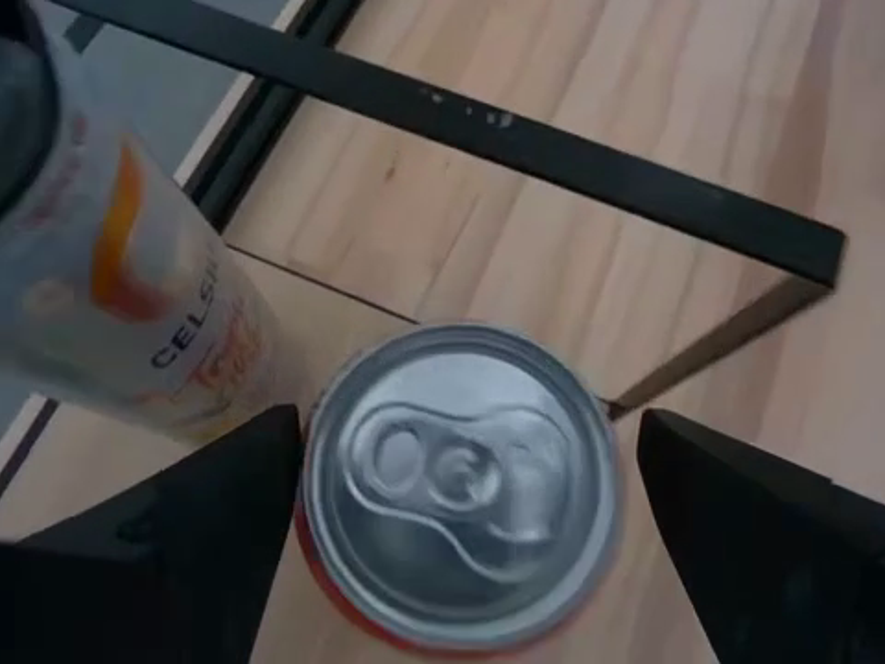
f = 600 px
1. In the left-right direction, how far is the white can located at <85, 294> from the fingers? Reply in plain English.
Something like 6.8 cm left.
2. Relative to the gripper's current aim, how far over and up or down is the red aluminium drink can located at <458, 515>? Reply in plain English.
Slide 0.6 cm left and 0.8 cm down.
3. In the wrist camera image, does the gripper need to move up or down to point straight at the white can located at <85, 294>? Reply in plain English.
Up from the camera's view.
